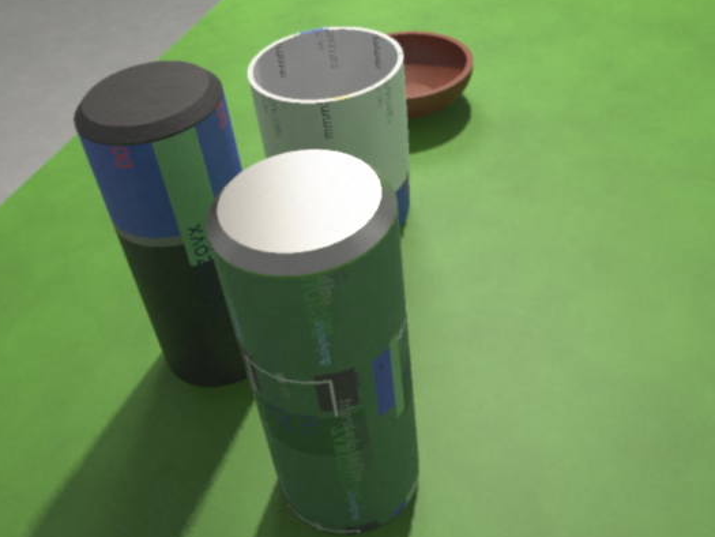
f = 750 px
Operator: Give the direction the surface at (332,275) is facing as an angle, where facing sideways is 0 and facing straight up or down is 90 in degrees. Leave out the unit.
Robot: 1
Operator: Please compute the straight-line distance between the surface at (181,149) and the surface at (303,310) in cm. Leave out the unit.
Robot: 8.5
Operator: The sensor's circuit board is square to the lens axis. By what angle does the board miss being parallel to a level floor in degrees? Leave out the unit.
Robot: 47
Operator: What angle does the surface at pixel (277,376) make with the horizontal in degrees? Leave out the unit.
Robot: 90
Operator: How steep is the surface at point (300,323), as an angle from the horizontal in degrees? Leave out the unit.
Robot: 90
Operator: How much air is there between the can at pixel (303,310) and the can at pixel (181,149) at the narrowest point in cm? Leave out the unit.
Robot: 3.6
